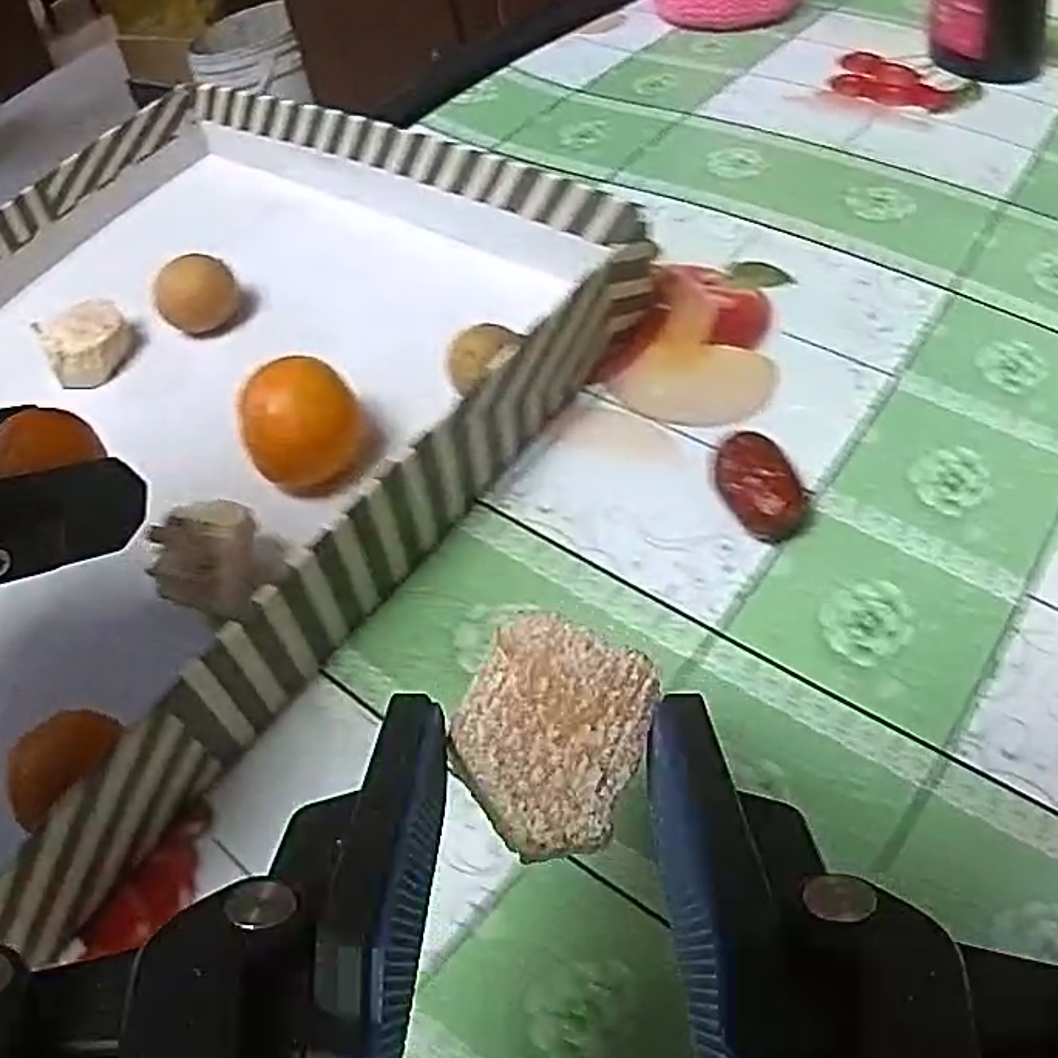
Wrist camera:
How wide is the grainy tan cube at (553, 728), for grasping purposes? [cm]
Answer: In reality, the grainy tan cube at (553, 728) is 2.3 centimetres wide.
